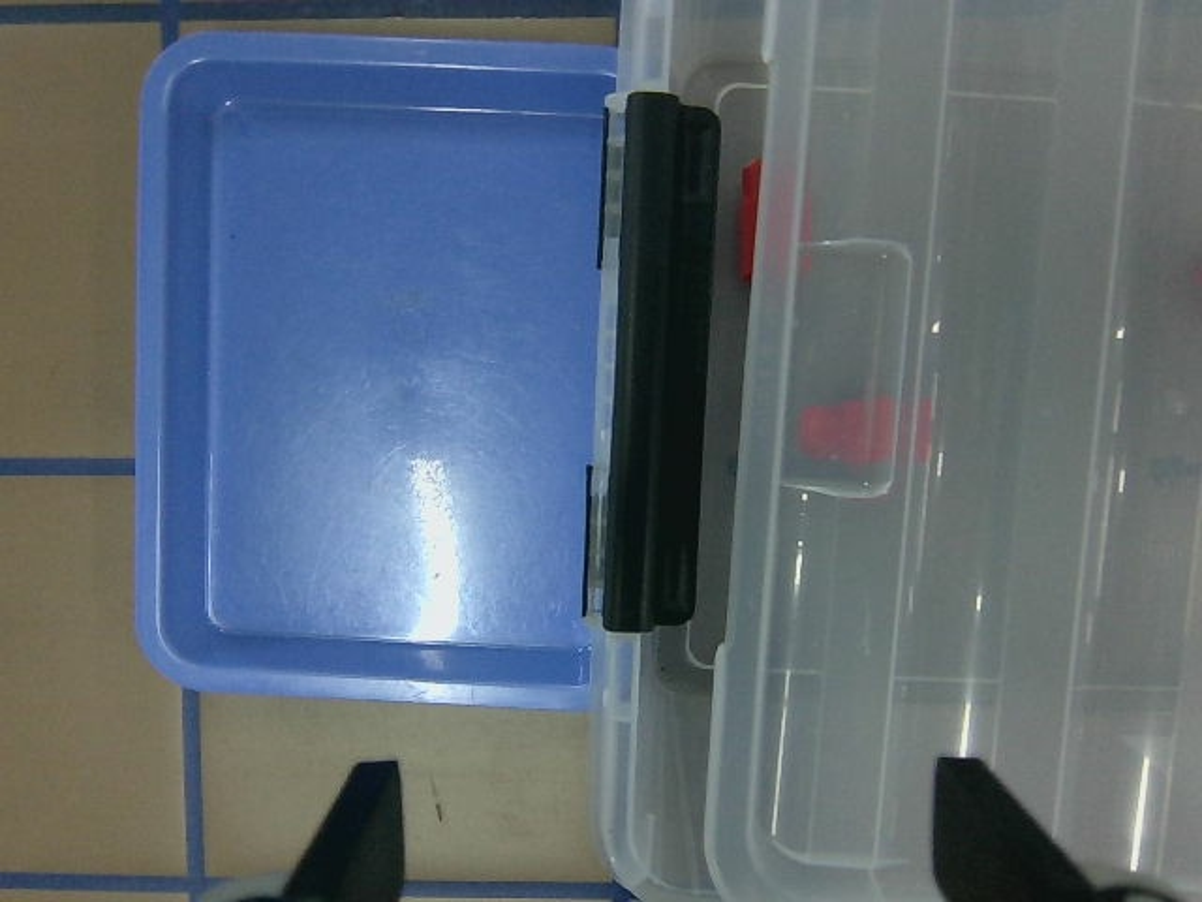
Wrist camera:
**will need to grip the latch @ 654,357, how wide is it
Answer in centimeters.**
3.2

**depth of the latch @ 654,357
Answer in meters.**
0.289

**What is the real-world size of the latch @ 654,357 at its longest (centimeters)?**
17.7

